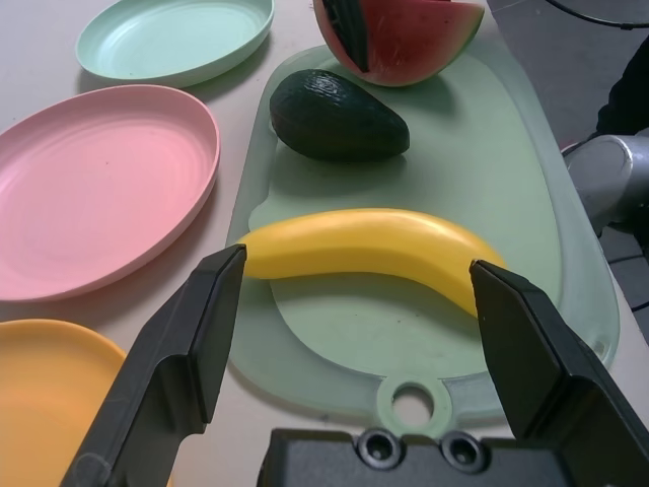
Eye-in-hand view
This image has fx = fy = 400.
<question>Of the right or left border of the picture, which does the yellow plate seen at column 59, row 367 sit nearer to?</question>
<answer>left</answer>
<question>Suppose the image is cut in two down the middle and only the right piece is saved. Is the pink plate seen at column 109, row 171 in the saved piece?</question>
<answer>no</answer>
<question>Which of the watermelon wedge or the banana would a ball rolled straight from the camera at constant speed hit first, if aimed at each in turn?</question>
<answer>the banana</answer>
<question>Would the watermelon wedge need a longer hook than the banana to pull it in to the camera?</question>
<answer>yes</answer>
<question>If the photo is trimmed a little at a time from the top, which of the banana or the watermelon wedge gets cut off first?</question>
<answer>the watermelon wedge</answer>
